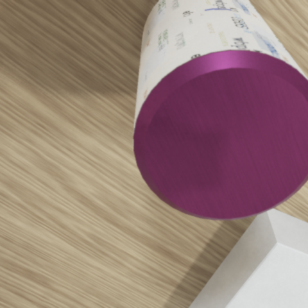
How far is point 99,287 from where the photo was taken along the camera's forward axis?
0.358 metres

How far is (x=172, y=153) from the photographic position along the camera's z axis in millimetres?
155

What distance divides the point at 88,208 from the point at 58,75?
0.315 ft

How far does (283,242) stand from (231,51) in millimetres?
178

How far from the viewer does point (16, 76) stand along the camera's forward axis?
27.1 centimetres

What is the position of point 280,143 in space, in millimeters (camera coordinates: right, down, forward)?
(42, -4, 153)

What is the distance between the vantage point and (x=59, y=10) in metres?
0.252

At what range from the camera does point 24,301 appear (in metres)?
0.365

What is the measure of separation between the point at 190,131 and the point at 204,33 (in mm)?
36

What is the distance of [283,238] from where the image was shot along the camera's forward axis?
0.291 m

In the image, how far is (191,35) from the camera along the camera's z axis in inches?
6.43

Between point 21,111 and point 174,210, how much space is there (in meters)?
0.119

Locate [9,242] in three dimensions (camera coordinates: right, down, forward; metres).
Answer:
(-0.103, 0.063, 0.335)

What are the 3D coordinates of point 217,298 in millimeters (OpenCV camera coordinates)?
(45, 102, 329)

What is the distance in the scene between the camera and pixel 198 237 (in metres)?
0.332

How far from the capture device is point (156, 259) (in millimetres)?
343

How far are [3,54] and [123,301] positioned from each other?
0.682 ft
